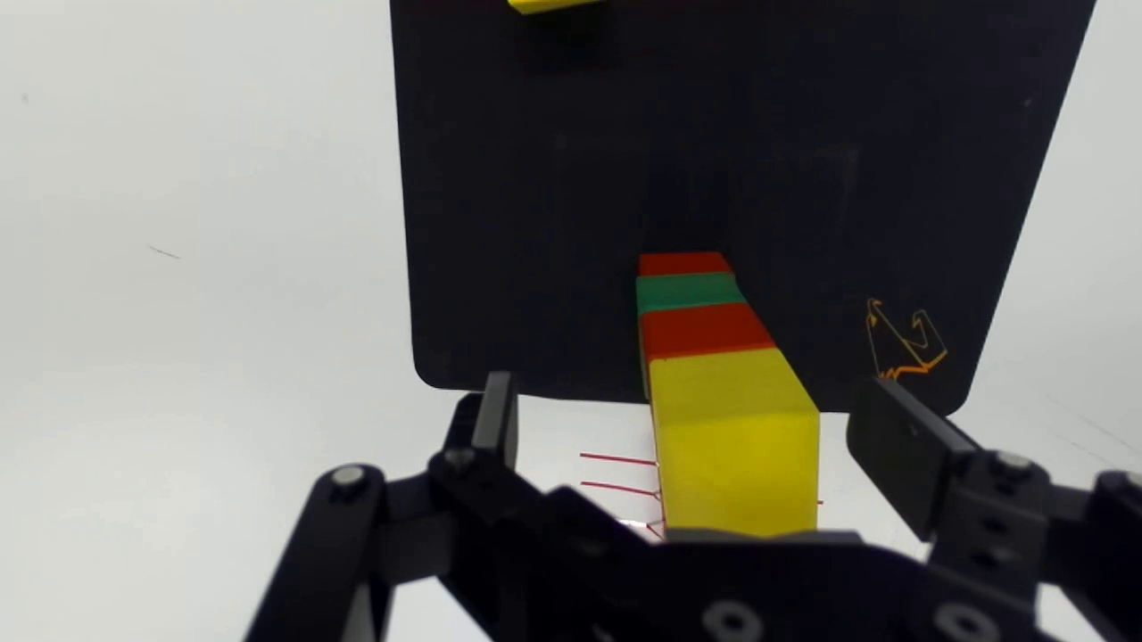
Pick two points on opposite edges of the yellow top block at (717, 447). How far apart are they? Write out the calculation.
True span ≈ 4.8 cm
Edge pixels: (658, 453), (818, 437)
Span in pixels = sqrt((818 - 658)^2 + (453 - 437)^2) = 161 px
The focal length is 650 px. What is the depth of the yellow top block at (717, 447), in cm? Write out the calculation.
Distance from the camera = focal length * true span / span in pixels = 650 * 4.8 / 161 = 19.4 cm
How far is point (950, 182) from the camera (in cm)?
37.3
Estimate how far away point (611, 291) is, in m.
0.406
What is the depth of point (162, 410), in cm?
46.4
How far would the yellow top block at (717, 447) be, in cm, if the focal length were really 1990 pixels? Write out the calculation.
Distance from the camera = focal length * true span / span in pixels = 1990 * 4.8 / 161 = 59.3 cm
